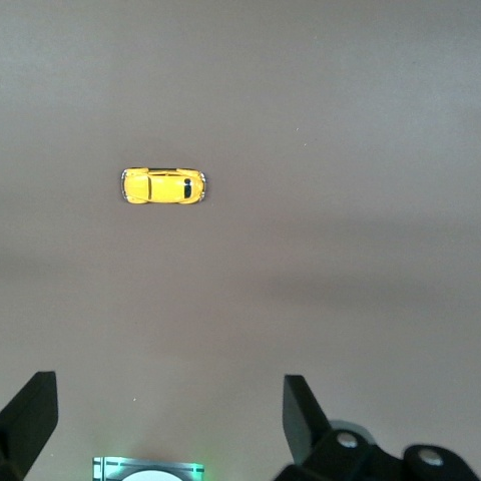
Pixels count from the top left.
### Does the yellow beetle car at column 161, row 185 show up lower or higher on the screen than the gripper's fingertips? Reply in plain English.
The yellow beetle car at column 161, row 185 is higher in the frame.

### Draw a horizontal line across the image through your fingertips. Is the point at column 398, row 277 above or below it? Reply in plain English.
The point at column 398, row 277 appears above the fingertips in the image.

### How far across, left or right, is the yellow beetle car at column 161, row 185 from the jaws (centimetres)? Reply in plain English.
About 3.4 cm to the left, I think.

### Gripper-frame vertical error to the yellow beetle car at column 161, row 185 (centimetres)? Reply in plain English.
Estimate: 9.2 cm up.

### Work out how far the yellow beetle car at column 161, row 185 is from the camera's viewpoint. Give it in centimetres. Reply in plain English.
The yellow beetle car at column 161, row 185 sits about 50.2 cm away.

